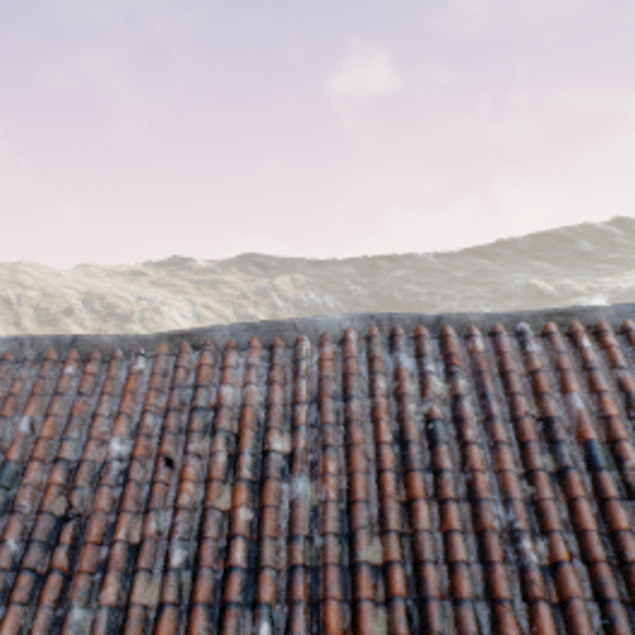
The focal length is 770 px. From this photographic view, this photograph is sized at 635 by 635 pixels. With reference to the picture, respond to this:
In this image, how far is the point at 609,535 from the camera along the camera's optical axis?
15.3 ft

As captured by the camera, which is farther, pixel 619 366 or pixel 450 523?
pixel 619 366

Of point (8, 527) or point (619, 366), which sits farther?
point (619, 366)

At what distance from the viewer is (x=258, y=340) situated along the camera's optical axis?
6.09 m

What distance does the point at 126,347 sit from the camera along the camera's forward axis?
614 cm

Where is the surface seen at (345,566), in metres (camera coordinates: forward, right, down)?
(4.60, 0.14, 1.46)

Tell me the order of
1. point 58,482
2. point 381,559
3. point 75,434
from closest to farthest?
point 381,559 < point 58,482 < point 75,434

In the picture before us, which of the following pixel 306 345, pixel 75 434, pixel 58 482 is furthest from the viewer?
pixel 306 345

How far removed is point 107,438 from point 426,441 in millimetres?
2257

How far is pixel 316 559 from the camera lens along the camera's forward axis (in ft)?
15.2

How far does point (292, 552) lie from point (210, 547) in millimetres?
502

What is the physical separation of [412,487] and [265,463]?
970 millimetres

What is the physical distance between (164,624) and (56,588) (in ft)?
2.49

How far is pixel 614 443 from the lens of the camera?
514 centimetres

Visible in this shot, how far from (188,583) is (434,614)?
55.8 inches

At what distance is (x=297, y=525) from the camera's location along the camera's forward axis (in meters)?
4.77

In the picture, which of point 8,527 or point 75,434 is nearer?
point 8,527

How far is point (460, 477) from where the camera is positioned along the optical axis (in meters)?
5.03

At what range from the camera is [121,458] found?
5.32 m

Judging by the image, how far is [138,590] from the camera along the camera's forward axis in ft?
14.8

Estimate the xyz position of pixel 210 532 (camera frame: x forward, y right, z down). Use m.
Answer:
(4.77, -0.68, 1.34)

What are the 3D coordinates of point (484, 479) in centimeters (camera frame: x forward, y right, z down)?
(497, 102, 102)

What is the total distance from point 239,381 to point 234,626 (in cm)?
194
